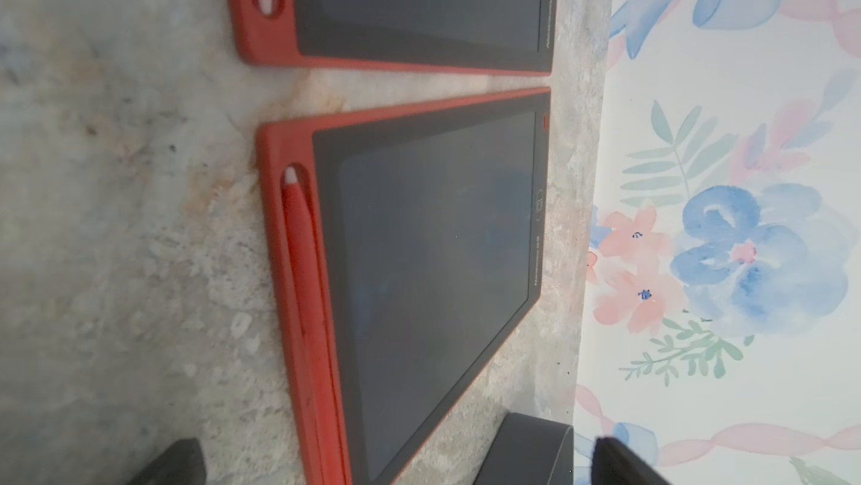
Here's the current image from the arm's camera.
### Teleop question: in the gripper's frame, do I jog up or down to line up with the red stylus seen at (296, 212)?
Move up.

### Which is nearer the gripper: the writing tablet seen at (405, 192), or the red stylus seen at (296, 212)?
Closest is the red stylus.

